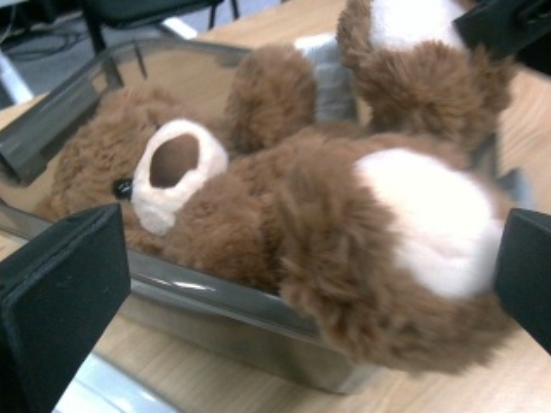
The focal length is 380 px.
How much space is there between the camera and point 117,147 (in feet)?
0.646

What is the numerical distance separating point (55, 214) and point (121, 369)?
0.109 meters

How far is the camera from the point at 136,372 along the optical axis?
235 millimetres

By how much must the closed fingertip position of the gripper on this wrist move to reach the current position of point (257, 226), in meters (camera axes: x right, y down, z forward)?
(-0.017, 0.001, 0.041)

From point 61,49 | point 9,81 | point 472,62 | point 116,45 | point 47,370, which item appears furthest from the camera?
point 61,49

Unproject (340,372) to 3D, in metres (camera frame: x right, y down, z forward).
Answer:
(0.031, 0.081, 0.181)

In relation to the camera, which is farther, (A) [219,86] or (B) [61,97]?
(A) [219,86]

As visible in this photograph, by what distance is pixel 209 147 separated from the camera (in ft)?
0.645

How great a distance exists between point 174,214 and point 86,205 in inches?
1.85

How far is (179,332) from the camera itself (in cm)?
23.4

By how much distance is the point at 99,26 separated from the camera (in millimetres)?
1040

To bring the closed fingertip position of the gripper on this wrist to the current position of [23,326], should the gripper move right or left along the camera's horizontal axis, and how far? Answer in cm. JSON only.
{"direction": "left", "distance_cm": 4.8}

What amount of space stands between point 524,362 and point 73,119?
31.8 cm

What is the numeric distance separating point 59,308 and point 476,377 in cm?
24.9

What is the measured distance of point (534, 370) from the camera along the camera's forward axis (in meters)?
0.233

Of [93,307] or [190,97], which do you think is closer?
[93,307]

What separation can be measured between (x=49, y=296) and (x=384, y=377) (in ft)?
0.719

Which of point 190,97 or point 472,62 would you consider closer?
point 472,62

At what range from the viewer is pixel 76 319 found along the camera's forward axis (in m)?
0.071

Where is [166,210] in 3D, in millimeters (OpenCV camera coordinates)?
(-53, 2, 181)

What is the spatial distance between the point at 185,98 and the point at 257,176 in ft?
0.400

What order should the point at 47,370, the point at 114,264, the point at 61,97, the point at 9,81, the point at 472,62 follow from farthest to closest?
the point at 9,81, the point at 61,97, the point at 472,62, the point at 114,264, the point at 47,370

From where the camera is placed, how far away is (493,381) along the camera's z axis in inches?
9.04

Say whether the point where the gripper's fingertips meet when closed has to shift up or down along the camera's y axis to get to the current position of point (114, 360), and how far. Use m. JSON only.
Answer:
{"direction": "down", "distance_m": 0.092}

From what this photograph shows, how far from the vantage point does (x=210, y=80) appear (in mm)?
258

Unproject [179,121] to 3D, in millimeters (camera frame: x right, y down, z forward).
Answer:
(-52, -46, 202)

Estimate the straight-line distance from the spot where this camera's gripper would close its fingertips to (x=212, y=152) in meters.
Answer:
0.100
